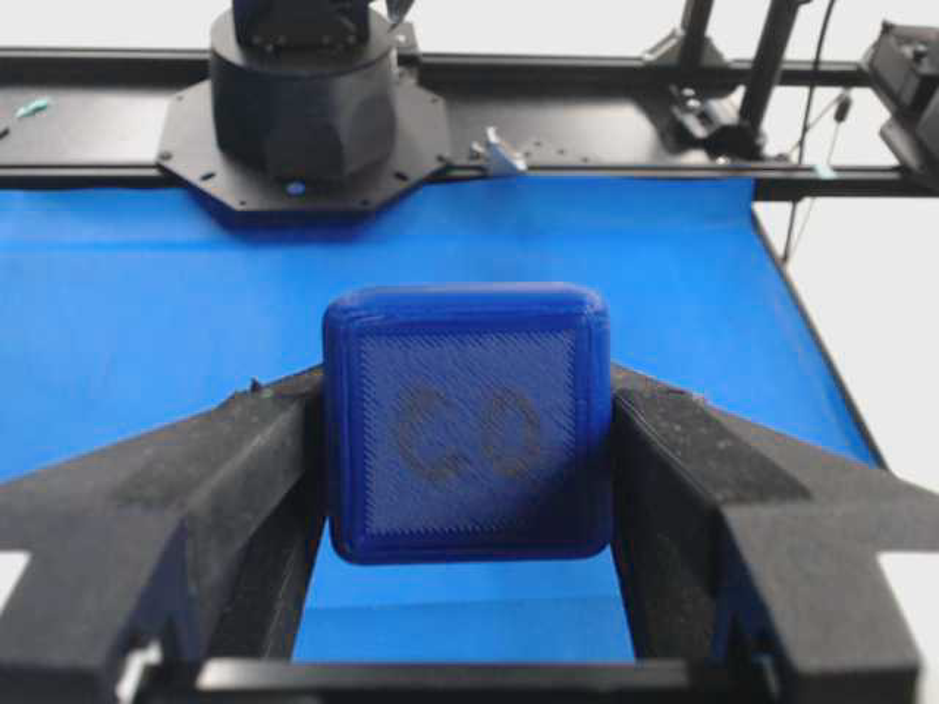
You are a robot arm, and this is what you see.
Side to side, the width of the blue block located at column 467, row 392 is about 4.1 centimetres.
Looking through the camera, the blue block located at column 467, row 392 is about 13.7 centimetres away.
